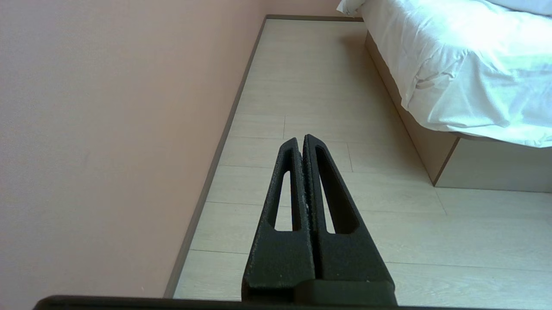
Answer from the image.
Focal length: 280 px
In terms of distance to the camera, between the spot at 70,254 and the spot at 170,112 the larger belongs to the spot at 170,112.
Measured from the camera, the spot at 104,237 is 453 mm away.
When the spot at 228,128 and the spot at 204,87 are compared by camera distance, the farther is the spot at 228,128.
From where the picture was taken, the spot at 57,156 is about 350 mm away.
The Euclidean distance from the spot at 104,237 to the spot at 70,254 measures 73 mm.
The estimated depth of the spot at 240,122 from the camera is 1387 mm.
